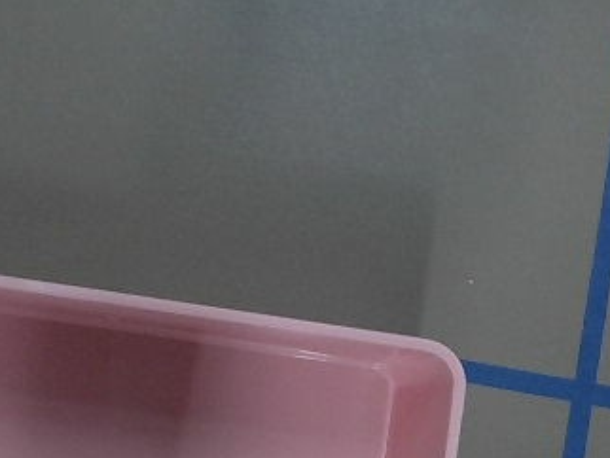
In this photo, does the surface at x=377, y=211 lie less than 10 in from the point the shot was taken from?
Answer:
no
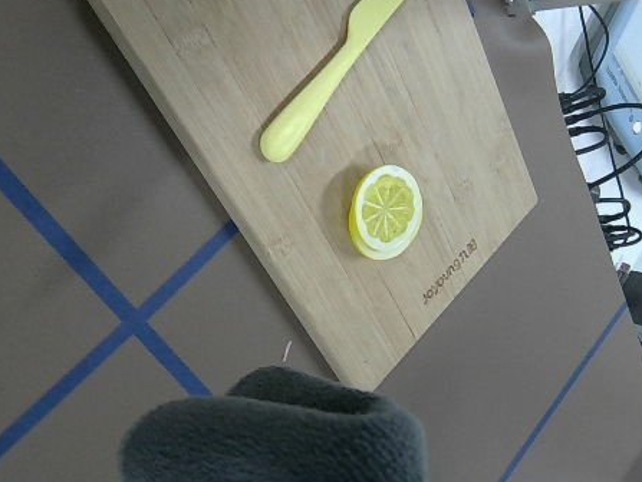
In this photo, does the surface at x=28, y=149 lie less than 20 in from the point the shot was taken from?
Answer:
yes
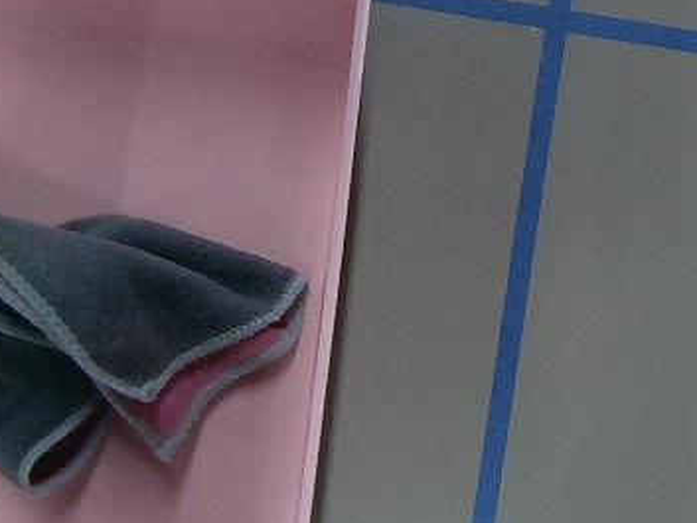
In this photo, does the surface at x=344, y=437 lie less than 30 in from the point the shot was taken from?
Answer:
yes
